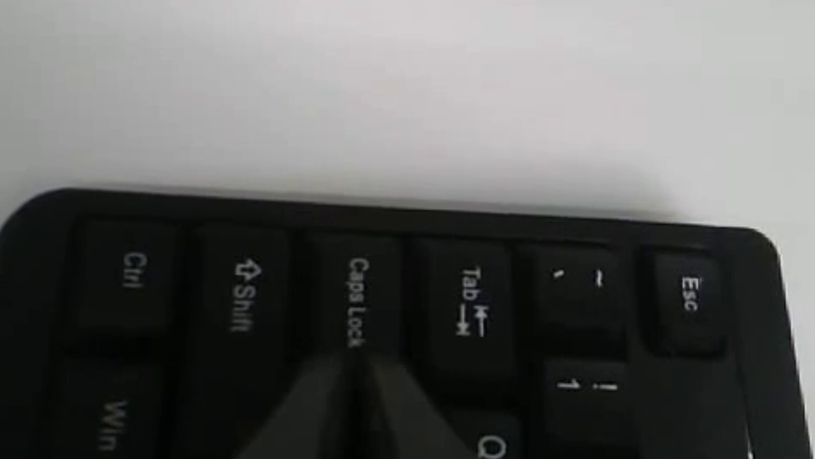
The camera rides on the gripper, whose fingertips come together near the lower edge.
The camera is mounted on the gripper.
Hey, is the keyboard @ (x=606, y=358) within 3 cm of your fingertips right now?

nope

